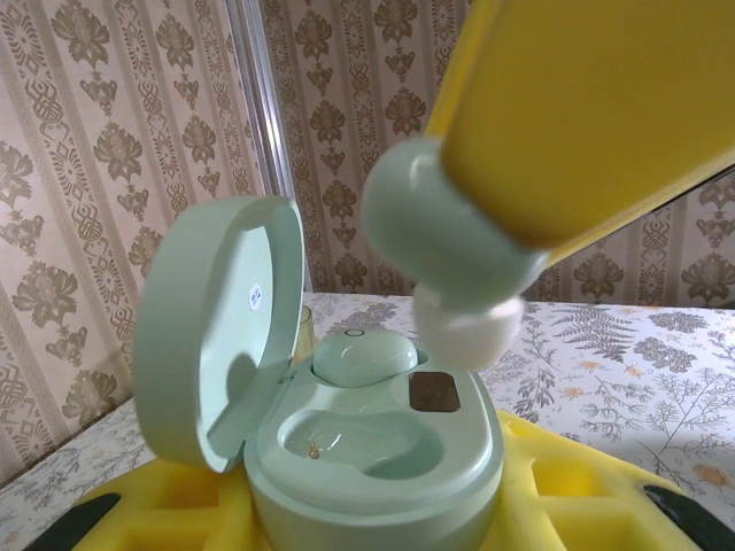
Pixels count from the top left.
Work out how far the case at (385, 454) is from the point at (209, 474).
around 0.026 m
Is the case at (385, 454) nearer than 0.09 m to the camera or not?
yes
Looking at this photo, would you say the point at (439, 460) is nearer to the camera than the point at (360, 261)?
yes
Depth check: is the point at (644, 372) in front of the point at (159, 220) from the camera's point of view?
yes
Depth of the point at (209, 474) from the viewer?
around 0.065 m
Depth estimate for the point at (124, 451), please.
around 0.464 m
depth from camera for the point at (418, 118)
around 0.700 m
